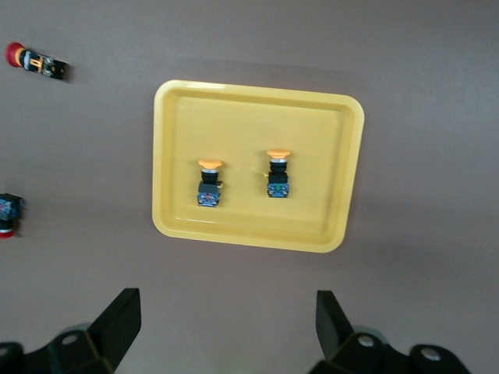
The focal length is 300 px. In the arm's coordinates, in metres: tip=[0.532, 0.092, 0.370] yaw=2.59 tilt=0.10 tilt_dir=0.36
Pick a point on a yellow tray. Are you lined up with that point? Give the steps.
Yellow tray: pixel (231, 124)
Going straight down, the gripper lands at: (256, 180)
Error right in the picture ≈ -0.042 m
Error up in the picture ≈ 0.096 m
Picture right, in the arm's axes = (cos(yaw), sin(yaw)) = (cos(2.59), sin(2.59)) = (-0.852, 0.524)
Picture up, in the arm's axes = (-sin(yaw), cos(yaw)) = (-0.524, -0.852)
Move = error right × picture right + error up × picture up = -0.042 × (-0.852, 0.524) + 0.096 × (-0.524, -0.852) = (-0.015, -0.104) m
Goal = tip + move = (0.532, 0.092) + (-0.015, -0.104) = (0.517, -0.012) m
Distance to move = √((-0.015)² + (-0.104)²) = 0.105 m
Lined up (within 0.02 m)? 0.105 ≥ 0.02, so no
